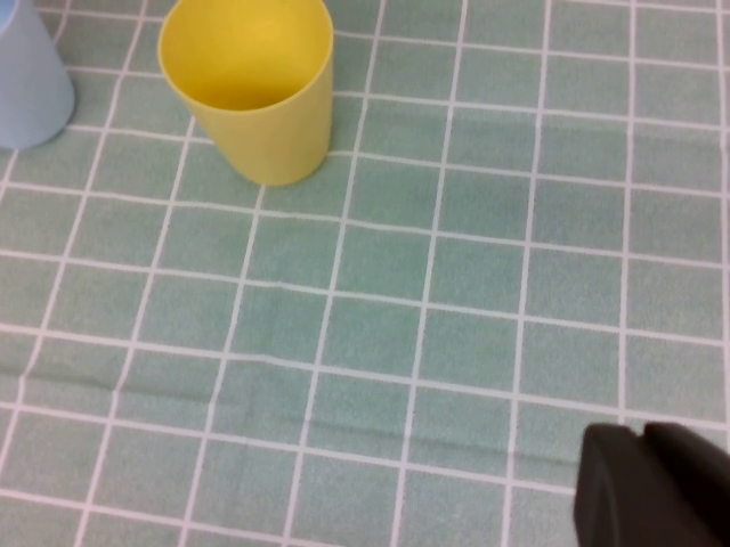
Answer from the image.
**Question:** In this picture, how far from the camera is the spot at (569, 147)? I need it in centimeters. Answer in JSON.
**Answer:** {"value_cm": 38.1}

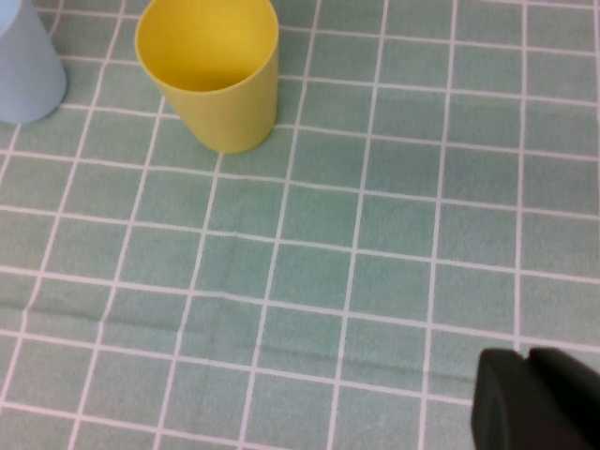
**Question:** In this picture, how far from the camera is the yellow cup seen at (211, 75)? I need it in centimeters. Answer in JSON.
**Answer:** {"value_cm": 38.4}

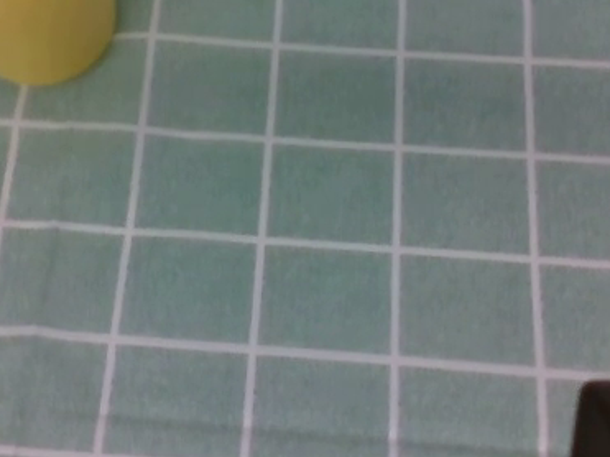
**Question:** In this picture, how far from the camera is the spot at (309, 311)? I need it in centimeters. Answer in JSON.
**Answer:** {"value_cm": 35.6}

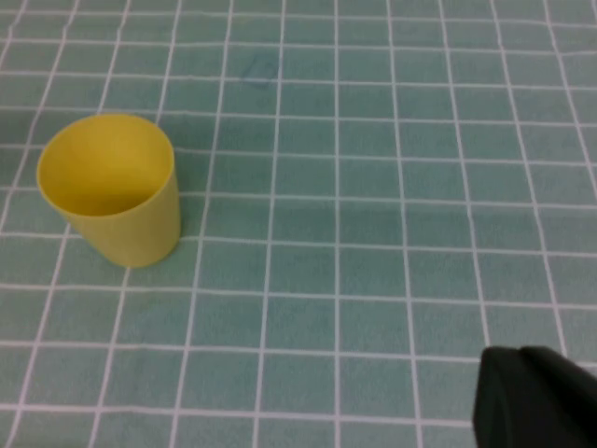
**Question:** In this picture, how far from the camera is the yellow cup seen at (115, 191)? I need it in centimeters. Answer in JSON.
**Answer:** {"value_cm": 40.2}

